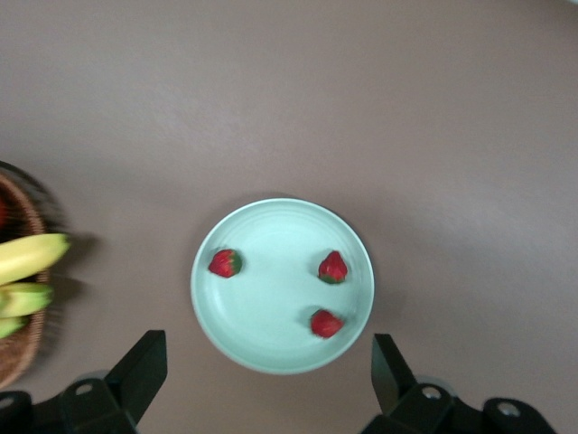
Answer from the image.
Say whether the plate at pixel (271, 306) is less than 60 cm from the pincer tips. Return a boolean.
true
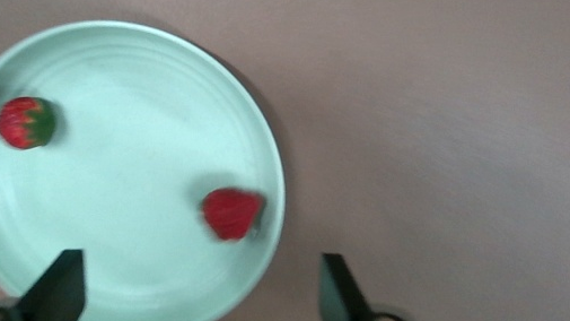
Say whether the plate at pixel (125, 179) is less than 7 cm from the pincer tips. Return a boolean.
false
